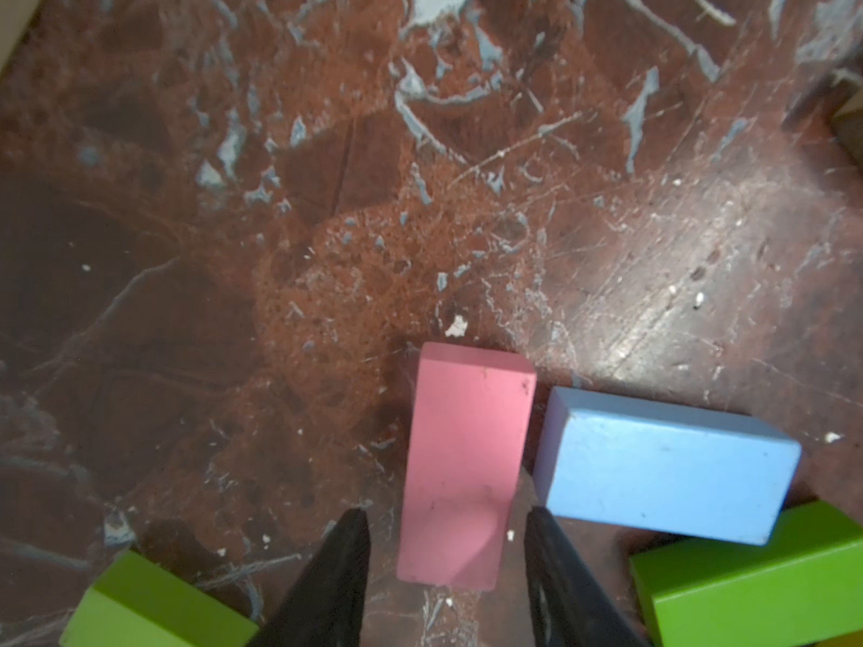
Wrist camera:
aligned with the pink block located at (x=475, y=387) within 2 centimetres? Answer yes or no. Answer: no
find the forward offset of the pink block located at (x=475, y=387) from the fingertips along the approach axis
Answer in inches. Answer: Roughly 0.4 inches ahead of the tips.
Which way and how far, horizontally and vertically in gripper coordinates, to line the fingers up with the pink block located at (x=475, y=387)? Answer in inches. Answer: Go 0.3 inches right and 1.4 inches up.
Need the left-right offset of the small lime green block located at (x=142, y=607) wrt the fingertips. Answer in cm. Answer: Probably 9.0 centimetres left.
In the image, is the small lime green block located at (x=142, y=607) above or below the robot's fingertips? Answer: In the image, the small lime green block located at (x=142, y=607) is below the robot's fingertips.
